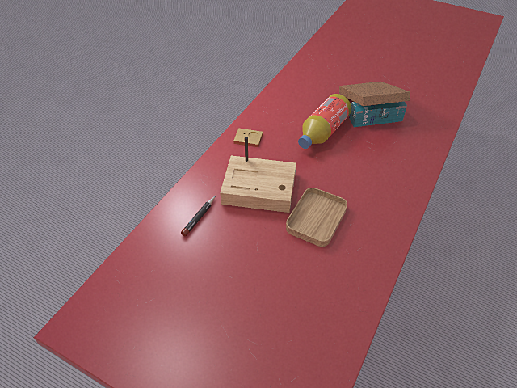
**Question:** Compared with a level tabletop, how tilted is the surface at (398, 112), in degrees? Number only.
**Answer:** 90

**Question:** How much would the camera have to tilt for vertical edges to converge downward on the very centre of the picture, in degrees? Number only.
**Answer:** 42

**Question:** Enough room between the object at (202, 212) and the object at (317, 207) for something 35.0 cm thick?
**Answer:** no

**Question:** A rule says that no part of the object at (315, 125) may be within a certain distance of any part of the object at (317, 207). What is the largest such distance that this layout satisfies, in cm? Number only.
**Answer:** 11.8

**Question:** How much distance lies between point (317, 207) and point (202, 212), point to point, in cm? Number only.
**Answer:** 24.7

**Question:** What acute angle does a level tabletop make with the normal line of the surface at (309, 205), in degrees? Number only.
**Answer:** 90

